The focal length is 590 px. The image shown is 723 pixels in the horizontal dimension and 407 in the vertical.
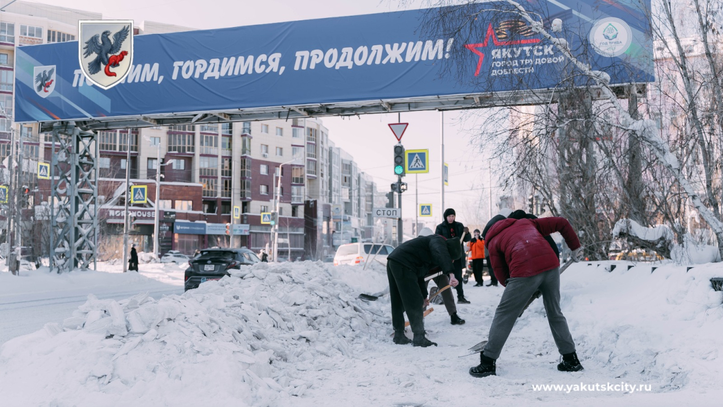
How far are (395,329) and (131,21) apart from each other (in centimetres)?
1389

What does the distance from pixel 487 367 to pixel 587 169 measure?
731 centimetres

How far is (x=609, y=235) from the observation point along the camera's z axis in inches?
473

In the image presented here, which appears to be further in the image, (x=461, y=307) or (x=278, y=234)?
(x=278, y=234)

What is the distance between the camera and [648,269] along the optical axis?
7.57 meters

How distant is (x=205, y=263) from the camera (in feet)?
48.4

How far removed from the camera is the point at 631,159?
1039 cm

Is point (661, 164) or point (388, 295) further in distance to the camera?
point (388, 295)

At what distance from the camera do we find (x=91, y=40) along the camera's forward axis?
17.9 m

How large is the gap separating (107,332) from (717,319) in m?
5.59

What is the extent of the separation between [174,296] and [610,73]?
10437mm

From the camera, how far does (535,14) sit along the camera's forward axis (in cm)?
934

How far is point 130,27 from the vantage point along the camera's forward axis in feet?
58.8

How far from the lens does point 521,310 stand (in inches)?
226

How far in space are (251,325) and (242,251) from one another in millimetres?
9271

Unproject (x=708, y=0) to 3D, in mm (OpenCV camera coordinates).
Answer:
(5730, -3348, 9797)

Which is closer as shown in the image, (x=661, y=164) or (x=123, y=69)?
(x=661, y=164)

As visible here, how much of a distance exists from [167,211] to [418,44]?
48643mm

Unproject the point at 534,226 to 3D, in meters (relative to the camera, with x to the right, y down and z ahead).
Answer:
(1.72, 0.23, 5.89)

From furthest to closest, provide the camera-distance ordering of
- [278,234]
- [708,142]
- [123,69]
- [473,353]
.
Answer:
[278,234], [123,69], [708,142], [473,353]

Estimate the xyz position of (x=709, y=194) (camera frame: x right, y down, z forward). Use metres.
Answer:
(5.40, -0.14, 9.20)

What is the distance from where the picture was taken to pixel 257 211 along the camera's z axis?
225 feet

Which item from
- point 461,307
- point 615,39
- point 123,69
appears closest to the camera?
point 461,307
